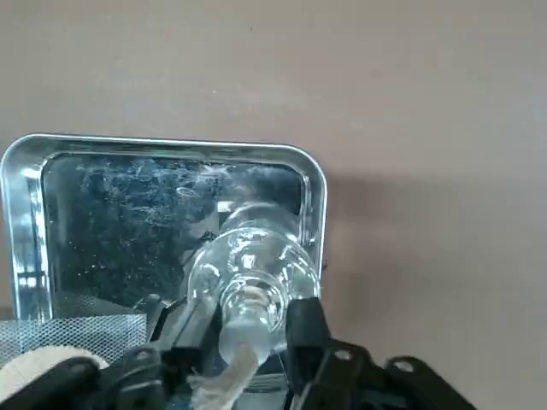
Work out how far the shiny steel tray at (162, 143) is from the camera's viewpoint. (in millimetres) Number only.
201
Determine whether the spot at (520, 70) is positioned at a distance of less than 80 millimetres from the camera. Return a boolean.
False
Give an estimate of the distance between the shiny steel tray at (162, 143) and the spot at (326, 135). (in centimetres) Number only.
10.4
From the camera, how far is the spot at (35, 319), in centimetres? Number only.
22.4
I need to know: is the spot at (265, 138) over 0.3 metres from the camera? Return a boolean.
False
